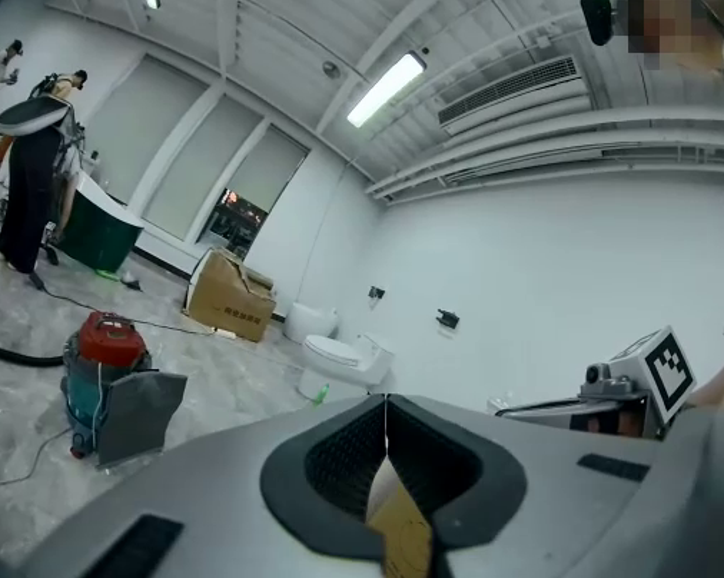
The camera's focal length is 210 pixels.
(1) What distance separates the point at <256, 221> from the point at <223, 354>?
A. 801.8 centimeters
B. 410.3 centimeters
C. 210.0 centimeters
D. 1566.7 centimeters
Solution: C.
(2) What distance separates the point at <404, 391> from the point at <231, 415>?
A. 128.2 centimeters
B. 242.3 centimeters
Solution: A.
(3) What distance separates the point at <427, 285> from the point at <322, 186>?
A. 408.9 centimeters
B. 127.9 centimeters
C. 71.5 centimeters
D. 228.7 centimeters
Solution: D.
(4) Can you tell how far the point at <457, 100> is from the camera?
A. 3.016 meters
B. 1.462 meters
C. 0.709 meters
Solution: B.
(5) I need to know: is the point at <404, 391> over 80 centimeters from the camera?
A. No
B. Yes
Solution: B.
